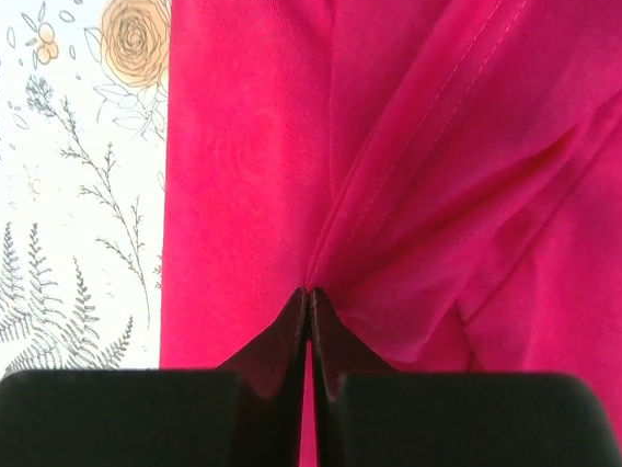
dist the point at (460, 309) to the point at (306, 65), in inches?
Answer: 3.9
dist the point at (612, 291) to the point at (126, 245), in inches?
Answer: 7.6
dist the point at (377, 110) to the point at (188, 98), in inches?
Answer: 2.9
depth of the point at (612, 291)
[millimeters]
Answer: 134
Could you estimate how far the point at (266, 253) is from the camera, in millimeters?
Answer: 170
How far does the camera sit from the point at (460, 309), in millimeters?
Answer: 148
